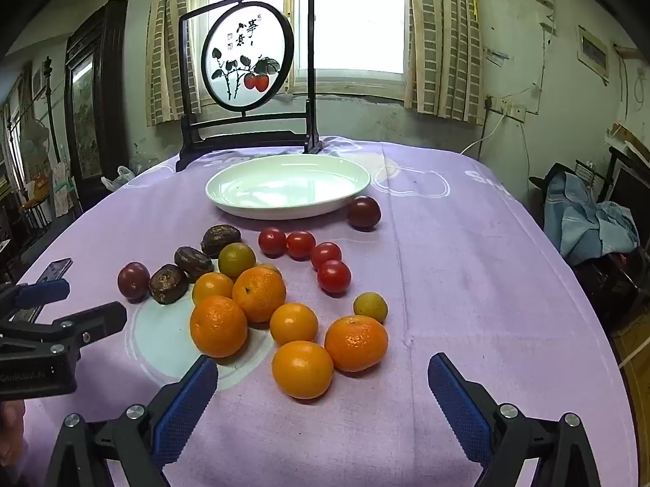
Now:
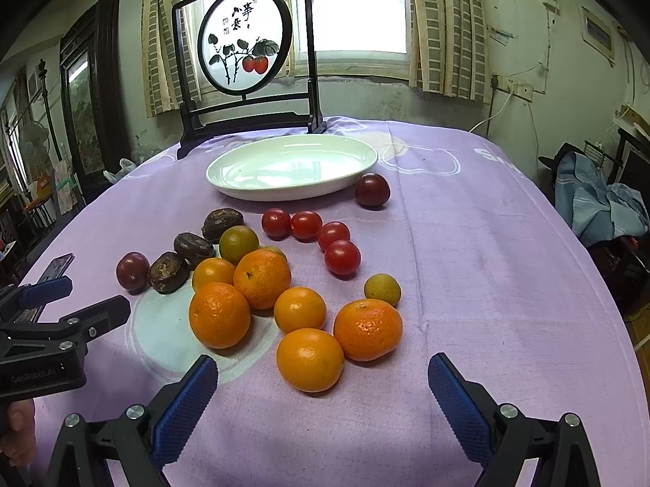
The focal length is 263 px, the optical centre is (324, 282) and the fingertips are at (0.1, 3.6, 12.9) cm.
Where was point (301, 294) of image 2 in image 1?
[296, 309]
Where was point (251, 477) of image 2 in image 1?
[247, 476]
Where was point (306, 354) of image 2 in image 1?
[300, 363]
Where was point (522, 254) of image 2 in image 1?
[507, 275]
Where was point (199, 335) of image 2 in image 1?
[199, 344]
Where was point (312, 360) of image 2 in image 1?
[305, 369]
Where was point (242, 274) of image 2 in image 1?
[241, 288]
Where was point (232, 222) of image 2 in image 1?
[230, 239]
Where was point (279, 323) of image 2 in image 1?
[274, 335]
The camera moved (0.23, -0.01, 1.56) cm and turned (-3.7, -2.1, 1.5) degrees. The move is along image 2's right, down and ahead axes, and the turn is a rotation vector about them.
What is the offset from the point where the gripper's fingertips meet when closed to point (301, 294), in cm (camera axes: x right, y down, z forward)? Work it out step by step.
In image 1: (296, 309)
Lens distortion: small
Without the rotation = (296, 309) rotated by (3.7, 2.1, -1.5) degrees = (306, 292)
Shift in x = 306 - 301 = 5 px, too small to triangulate
Estimated depth: about 17.1 cm
Right of the camera = (x - centre x) * depth / focal length = (301 - 324) * 17.1 / 263 = -1.5 cm
Down from the camera = (y - centre y) * depth / focal length = (294 - 282) * 17.1 / 263 = 0.8 cm
From the fingertips = (right, down, depth) - fingertips = (-1.5, 0.8, 17.1) - (0.1, 3.6, 12.9) = (-1.6, -2.8, 4.2) cm
Would closing now pinch that exact spot? no
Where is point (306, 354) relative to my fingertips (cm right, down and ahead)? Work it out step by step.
In image 1: (300, 363)
Lens distortion: small
Without the rotation = (300, 363) rotated by (3.7, 2.1, -1.5) degrees = (312, 345)
Shift in y = 345 - 354 = -9 px, too small to triangulate
Estimated depth: about 13.8 cm
Right of the camera = (x - centre x) * depth / focal length = (306 - 324) * 13.8 / 263 = -0.9 cm
Down from the camera = (y - centre y) * depth / focal length = (354 - 282) * 13.8 / 263 = 3.8 cm
From the fingertips = (right, down, depth) - fingertips = (-0.9, 3.8, 13.8) - (0.1, 3.6, 12.9) = (-1.0, 0.2, 0.9) cm
Would closing now pinch that exact spot? maybe
